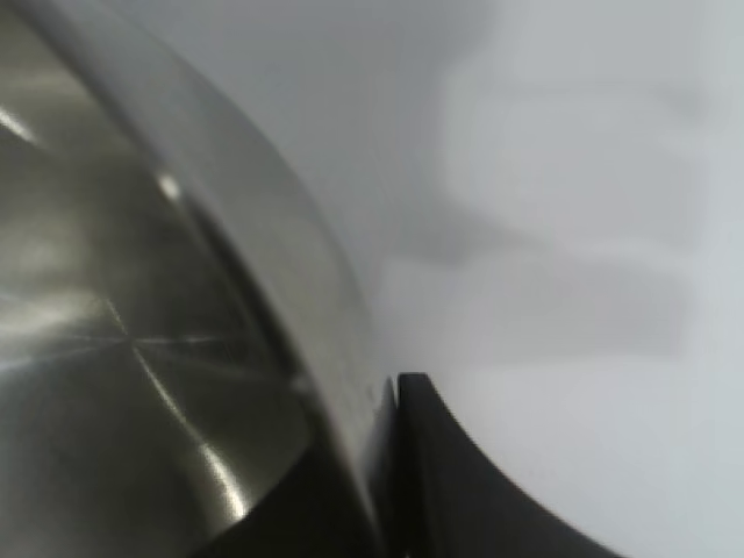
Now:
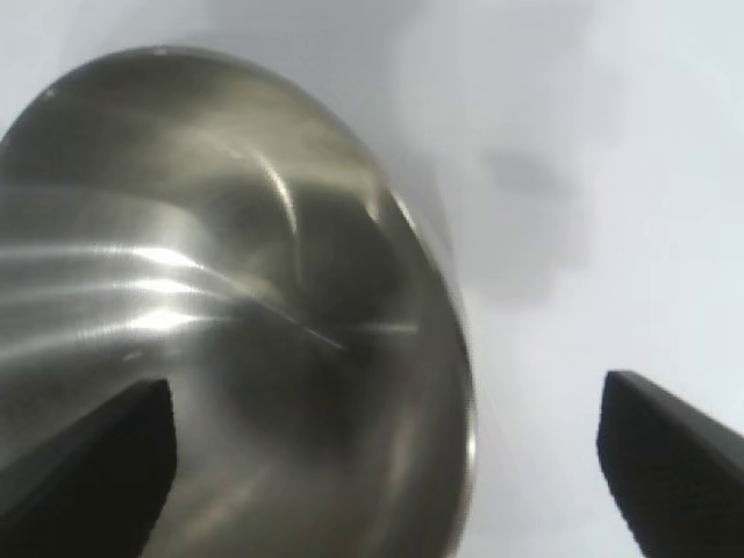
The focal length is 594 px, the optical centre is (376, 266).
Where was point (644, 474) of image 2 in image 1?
on the gripper
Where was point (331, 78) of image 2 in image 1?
out of view
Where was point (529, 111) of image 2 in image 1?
out of view
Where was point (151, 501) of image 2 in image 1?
on the gripper
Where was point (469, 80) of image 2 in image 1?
out of view
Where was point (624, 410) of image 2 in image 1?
on the gripper
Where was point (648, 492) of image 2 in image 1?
on the gripper
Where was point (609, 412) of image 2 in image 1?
on the gripper
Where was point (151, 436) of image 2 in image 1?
on the gripper
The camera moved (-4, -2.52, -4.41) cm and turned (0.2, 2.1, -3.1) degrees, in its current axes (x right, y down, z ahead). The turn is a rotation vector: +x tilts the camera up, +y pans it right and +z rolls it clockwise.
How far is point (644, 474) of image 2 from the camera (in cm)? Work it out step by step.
In image 1: it moves with the camera, so can't triangulate
Depth ≈ 10.5 cm
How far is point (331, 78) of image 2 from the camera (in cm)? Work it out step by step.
In image 1: out of view, so can't triangulate
Depth ≈ 23.9 cm
